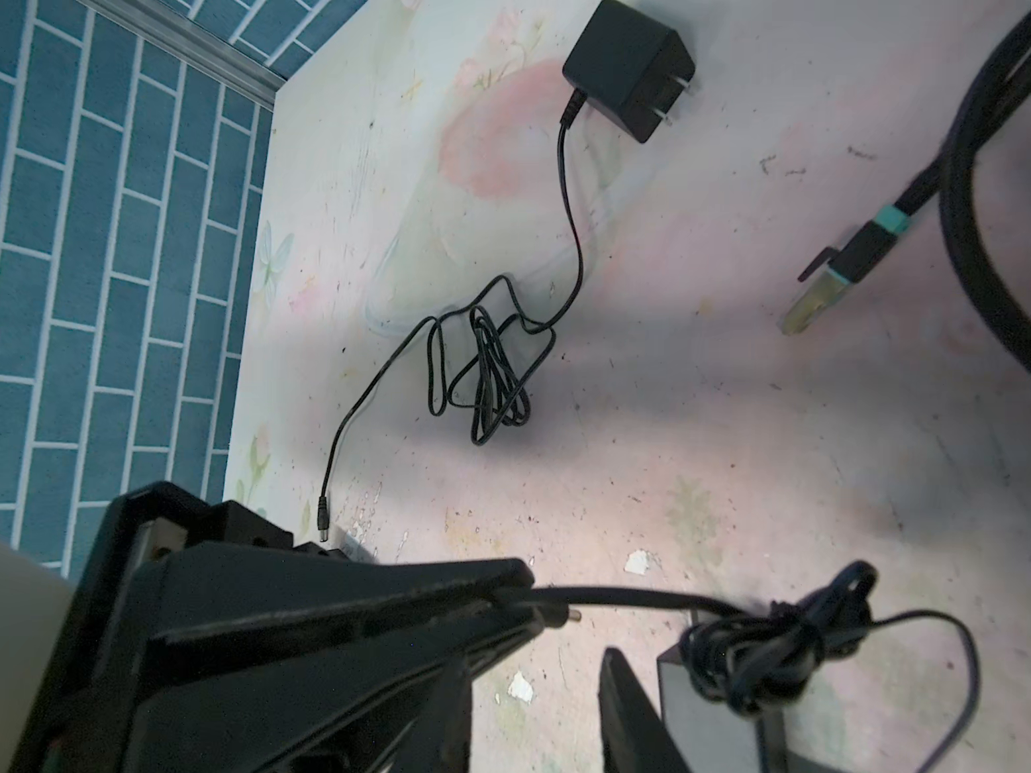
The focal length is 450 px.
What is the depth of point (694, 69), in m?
0.198
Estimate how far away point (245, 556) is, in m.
0.103
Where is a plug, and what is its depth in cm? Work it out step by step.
Position in the image: (630, 64)
Edge pixels: (581, 35), (676, 99)
Size in pixels = sqrt((676 - 581)^2 + (99 - 35)^2) = 115 px
Real size ≈ 5.3 cm
Depth = focal length * real size / size in pixels = 450 * 5.3 / 115 = 20.7 cm
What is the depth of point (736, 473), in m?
0.173
